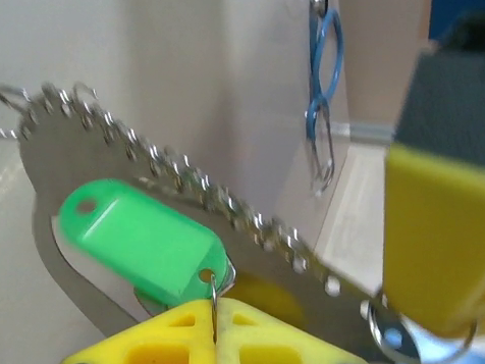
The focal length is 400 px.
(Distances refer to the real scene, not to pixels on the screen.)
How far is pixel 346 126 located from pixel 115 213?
767 millimetres

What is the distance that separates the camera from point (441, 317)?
0.088m

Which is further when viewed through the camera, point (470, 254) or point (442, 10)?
point (442, 10)

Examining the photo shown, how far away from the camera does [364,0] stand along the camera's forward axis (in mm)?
675

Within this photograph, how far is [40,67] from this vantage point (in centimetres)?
19.5

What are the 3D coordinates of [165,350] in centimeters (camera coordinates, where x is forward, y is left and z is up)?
(7.1, 1.4, -3.0)

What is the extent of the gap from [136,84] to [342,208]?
650mm

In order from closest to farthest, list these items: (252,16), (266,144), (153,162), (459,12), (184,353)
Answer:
(184,353), (153,162), (252,16), (266,144), (459,12)

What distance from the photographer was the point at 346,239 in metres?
0.796

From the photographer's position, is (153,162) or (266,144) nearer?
(153,162)

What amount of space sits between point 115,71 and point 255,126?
217 millimetres

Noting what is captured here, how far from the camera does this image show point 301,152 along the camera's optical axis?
594 millimetres

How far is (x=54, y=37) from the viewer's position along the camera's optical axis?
0.200 meters

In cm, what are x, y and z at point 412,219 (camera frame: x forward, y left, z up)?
(9.1, -3.7, -0.8)

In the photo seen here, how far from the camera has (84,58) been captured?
21.9cm

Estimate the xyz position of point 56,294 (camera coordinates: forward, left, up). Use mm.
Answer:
(229, 110, -67)

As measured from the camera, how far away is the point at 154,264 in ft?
0.337

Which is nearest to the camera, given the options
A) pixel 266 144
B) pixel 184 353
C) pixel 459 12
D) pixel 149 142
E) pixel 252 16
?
pixel 184 353

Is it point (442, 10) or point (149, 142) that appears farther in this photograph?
point (442, 10)

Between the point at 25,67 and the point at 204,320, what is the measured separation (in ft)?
0.557

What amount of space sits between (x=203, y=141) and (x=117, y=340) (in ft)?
0.937

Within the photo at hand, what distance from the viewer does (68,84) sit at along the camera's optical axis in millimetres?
213

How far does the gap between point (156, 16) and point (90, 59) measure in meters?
0.067
